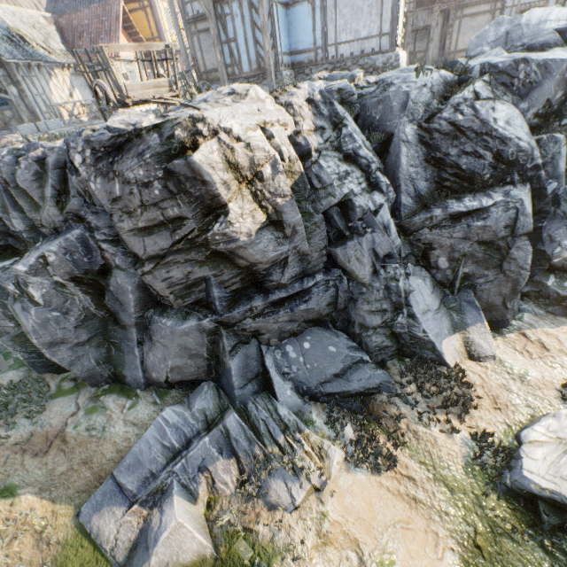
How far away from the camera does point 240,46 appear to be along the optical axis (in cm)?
1346

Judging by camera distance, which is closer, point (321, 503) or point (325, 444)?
point (321, 503)

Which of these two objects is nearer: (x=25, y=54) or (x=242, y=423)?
(x=242, y=423)

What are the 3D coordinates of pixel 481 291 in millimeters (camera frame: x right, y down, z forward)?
(6662, 283, 9539)

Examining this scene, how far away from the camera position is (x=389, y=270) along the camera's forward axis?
8.16 metres

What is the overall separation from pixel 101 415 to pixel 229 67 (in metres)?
16.0

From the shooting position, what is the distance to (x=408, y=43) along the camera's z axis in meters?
18.1

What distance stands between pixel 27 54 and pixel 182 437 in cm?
2239

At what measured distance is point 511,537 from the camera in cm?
607

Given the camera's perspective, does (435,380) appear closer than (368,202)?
No

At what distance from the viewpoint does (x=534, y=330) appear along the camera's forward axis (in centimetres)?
995

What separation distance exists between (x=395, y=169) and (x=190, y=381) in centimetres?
901

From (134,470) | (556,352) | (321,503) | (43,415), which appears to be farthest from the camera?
(556,352)

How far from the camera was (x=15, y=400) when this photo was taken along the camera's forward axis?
8656 mm

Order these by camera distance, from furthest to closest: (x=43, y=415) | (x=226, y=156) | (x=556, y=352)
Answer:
(x=556, y=352), (x=43, y=415), (x=226, y=156)

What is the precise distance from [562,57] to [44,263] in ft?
53.6

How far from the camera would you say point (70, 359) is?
27.1 feet

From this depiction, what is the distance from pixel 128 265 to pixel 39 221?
2410 millimetres

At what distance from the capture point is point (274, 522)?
6.08m

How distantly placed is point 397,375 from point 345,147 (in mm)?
6811

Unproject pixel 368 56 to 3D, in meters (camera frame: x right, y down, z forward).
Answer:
(3.91, -10.40, 12.97)

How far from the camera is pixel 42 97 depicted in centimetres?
1700

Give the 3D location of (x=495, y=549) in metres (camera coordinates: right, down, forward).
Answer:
(4.45, 5.58, 5.95)
